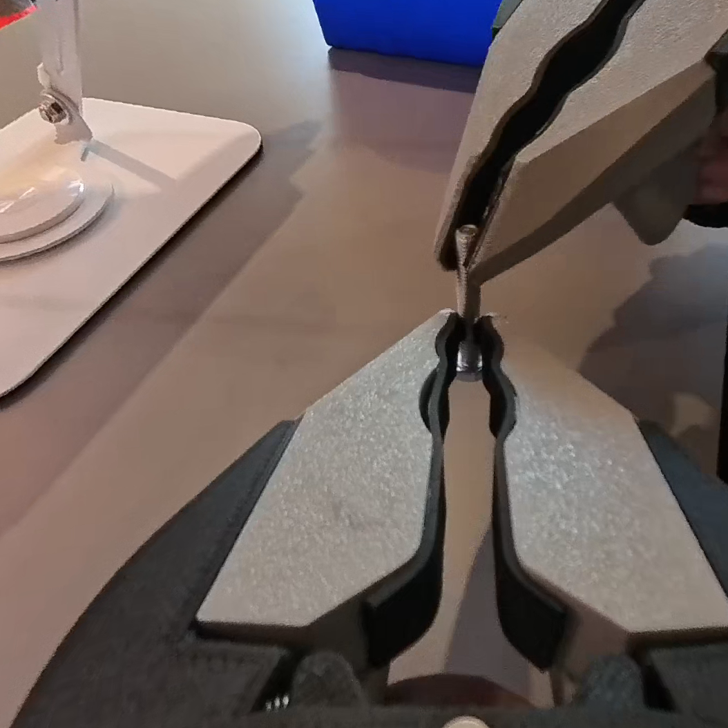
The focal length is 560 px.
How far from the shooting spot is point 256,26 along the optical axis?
47.7 centimetres

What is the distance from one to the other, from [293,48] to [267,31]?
0.044 m

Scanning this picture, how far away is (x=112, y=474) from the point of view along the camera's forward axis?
223 mm

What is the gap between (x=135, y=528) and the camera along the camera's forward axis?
0.208 metres

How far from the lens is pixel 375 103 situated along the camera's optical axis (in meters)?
0.373

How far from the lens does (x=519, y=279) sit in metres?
0.252

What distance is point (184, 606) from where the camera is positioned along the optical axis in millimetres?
72

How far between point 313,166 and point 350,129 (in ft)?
0.140

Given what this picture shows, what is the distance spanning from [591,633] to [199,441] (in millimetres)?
186

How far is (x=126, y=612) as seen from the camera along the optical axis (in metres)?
0.072

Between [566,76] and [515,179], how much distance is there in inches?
1.57

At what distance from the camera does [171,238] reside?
1.015ft

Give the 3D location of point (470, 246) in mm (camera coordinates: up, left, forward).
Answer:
(27, -25, 125)

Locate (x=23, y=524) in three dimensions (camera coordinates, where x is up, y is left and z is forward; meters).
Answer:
(-0.055, 0.112, 0.217)

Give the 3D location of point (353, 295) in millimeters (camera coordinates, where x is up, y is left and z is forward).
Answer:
(32, 2, 262)

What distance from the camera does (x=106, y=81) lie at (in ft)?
1.444
